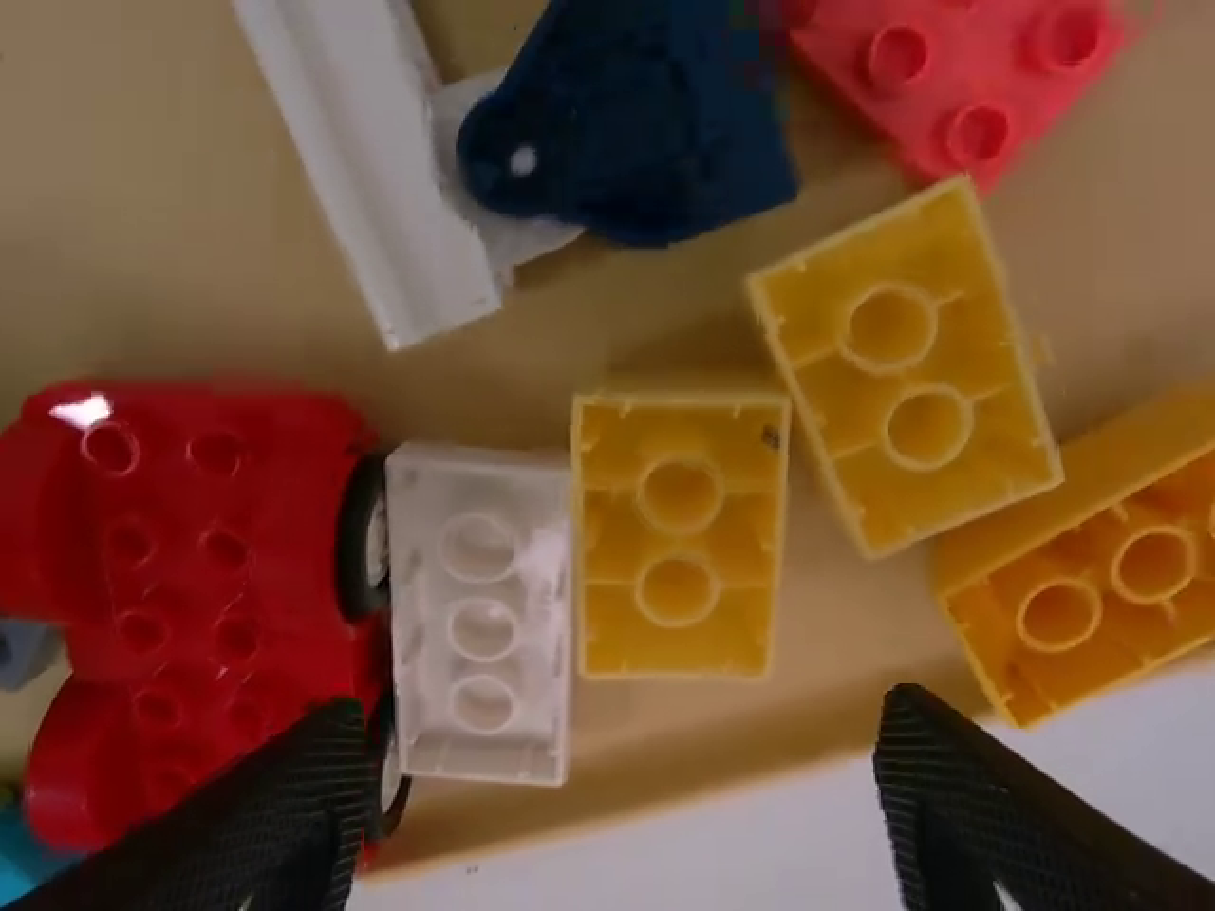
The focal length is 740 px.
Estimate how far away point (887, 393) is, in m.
0.110
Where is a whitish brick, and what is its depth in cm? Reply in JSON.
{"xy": [479, 619], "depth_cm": 13.3}
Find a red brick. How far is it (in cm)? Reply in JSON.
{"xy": [950, 78], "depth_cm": 10.4}
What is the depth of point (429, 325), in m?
0.089
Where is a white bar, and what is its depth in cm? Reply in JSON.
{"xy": [371, 160], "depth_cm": 8.4}
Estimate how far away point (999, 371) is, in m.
0.108
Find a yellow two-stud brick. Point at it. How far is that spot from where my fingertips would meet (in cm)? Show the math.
Where the fingertips would meet: pixel (627, 731), depth ≈ 9.5 cm
Yellow two-stud brick: pixel (678, 538), depth ≈ 11.8 cm
Forward = object depth − fingertip depth = 11.8 − 9.5 = 2.3 cm
Right of the fingertips ≈ 0.8 cm
Down from the fingertips ≈ -2.3 cm
Total distance = √(forward² + right² + down²) = √(2.3² + 0.8² + (-2.3)²) = 3.3 cm
